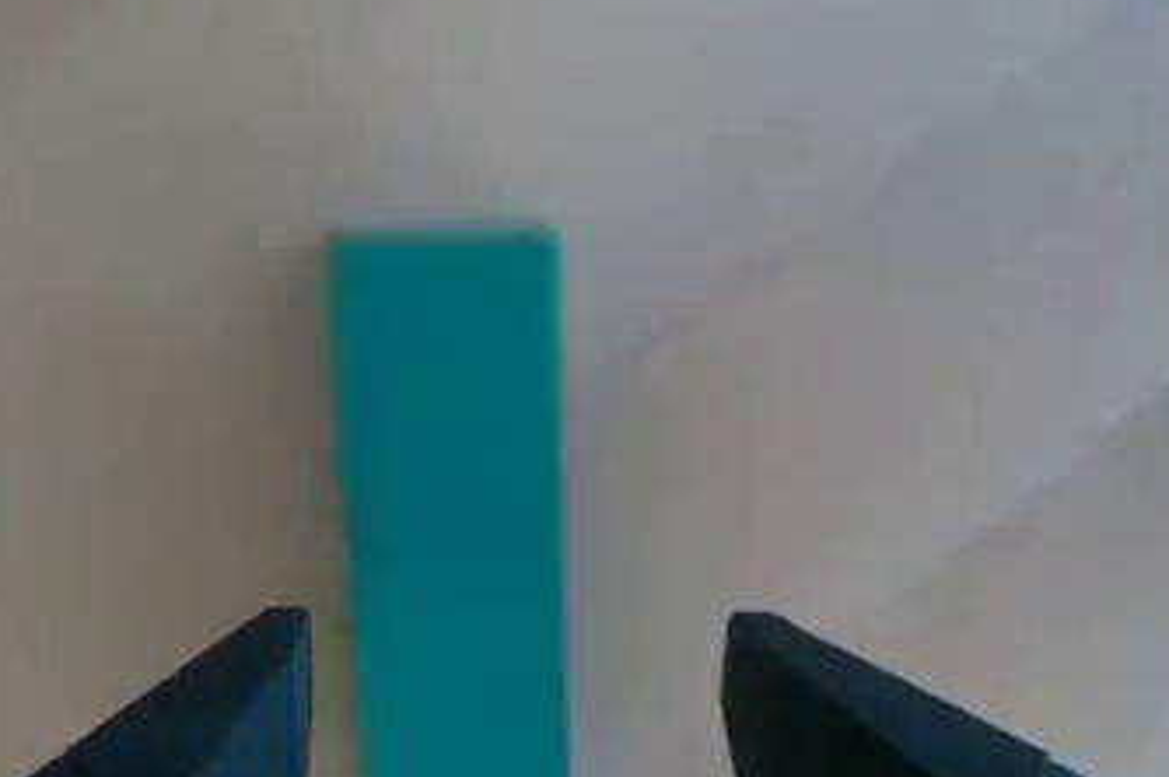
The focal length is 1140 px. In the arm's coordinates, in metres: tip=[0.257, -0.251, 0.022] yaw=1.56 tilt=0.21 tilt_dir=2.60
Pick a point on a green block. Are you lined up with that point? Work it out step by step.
Green block: pixel (453, 544)
Where the gripper would land: (488, 567)
Gap right in the image ≈ -0.004 m
Gap up in the image ≈ 0.003 m
Image right, in the arm's axes = (cos(yaw), sin(yaw)) = (cos(1.56), sin(1.56)) = (0.011, 1.000)
Image up, in the arm's axes = (-sin(yaw), cos(yaw)) = (-1.000, 0.011)
Move = gap right × image right + gap up × image up = -0.004 × (0.011, 1.000) + 0.003 × (-1.000, 0.011) = (-0.003, -0.004) m
Goal = tip + move = (0.257, -0.251) + (-0.003, -0.004) = (0.254, -0.255) m
Length of the move = √((-0.003)² + (-0.004)²) = 0.005 m
Lined up (within 0.02 m)? 0.005 < 0.02, so yes
